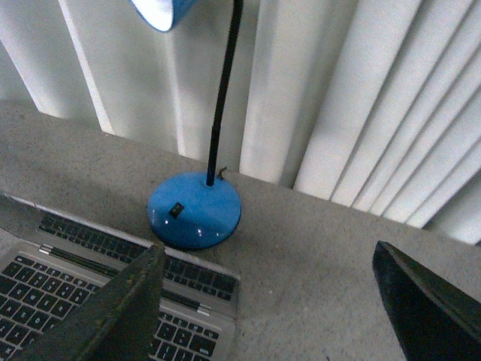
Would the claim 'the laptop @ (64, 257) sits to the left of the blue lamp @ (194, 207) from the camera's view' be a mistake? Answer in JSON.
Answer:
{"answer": "no"}
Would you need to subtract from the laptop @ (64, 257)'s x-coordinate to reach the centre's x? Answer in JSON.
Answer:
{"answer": "no"}
